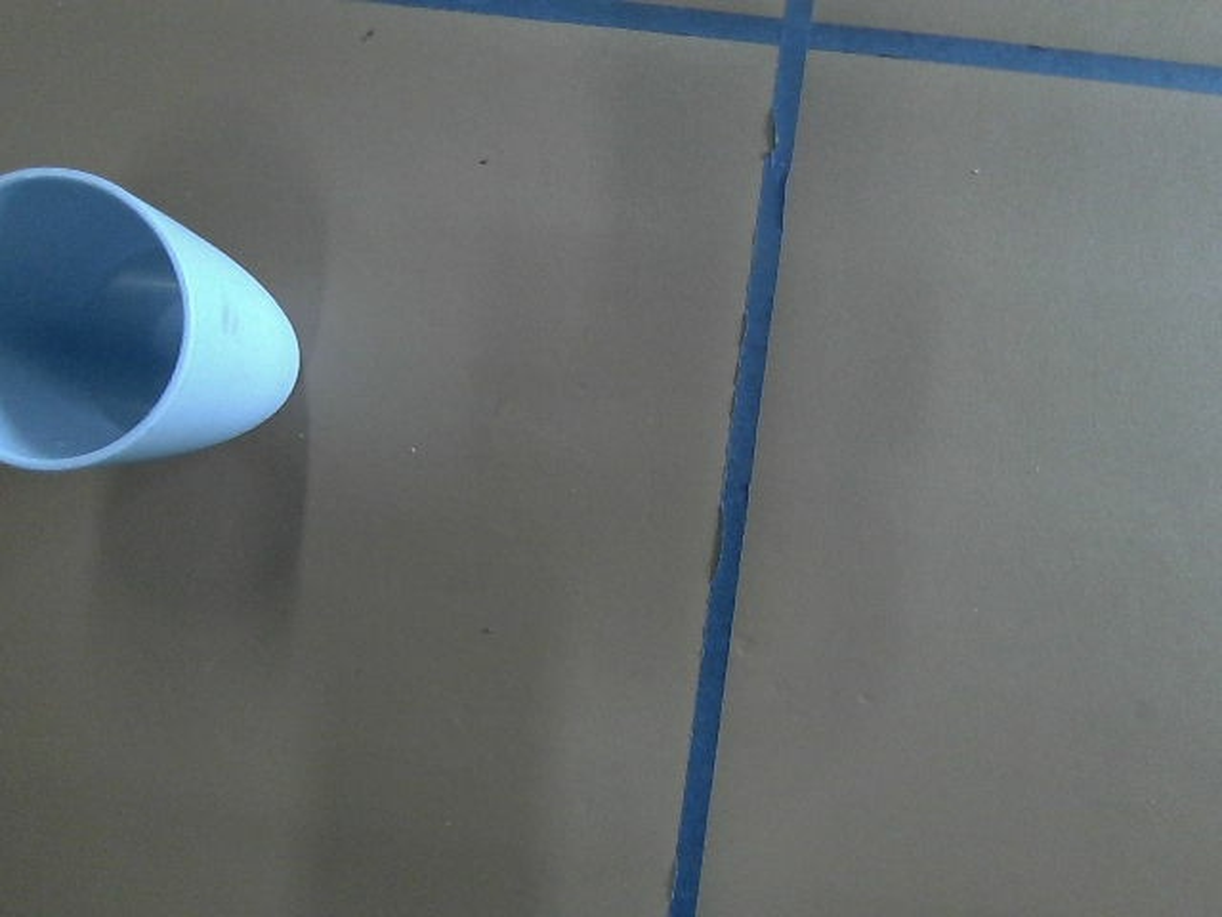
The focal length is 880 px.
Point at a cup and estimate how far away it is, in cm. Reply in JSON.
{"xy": [146, 348], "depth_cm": 32.2}
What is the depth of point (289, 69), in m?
0.335
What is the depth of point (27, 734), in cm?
34.1
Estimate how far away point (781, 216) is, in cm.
32.9
